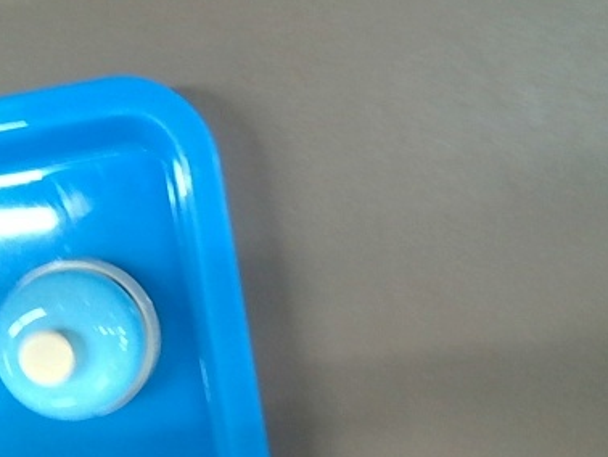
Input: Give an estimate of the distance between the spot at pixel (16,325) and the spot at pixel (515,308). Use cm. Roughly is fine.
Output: 20 centimetres
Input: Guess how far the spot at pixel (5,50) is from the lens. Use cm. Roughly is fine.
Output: 25 centimetres
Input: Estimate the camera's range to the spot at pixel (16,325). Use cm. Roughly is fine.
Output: 22 centimetres
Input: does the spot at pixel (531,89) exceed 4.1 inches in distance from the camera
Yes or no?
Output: yes
